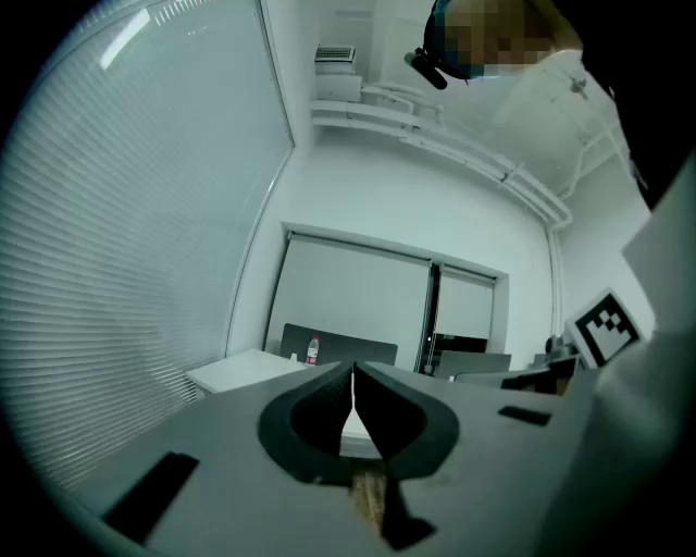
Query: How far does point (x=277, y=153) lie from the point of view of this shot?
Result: Point (x=277, y=153) has a depth from the camera of 0.976 m.
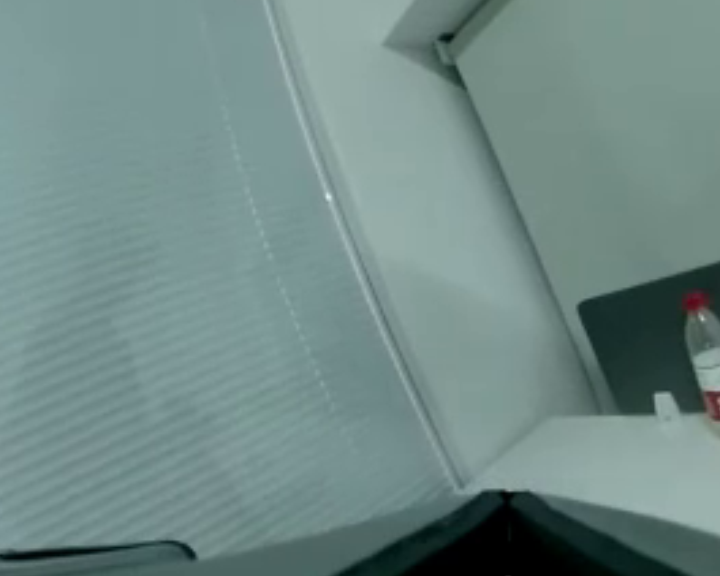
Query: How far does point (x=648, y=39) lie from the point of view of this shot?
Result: Point (x=648, y=39) has a depth from the camera of 0.532 m.
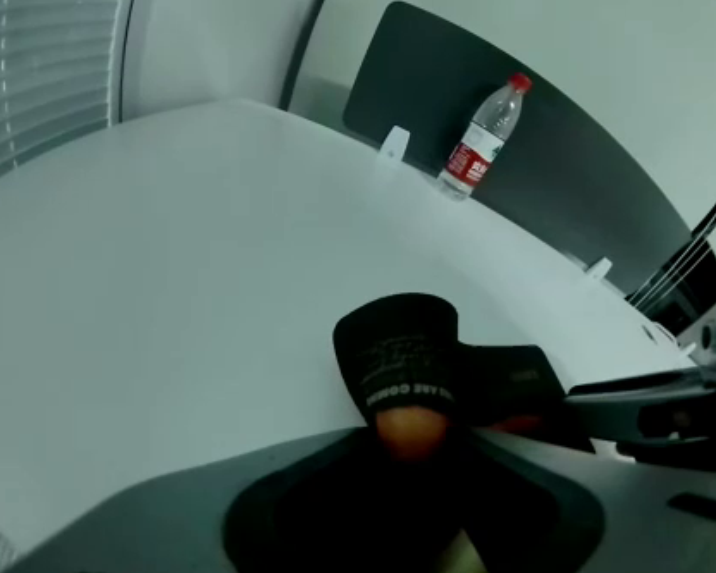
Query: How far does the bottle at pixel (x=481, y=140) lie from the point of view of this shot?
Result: The bottle at pixel (x=481, y=140) has a depth from the camera of 0.333 m.
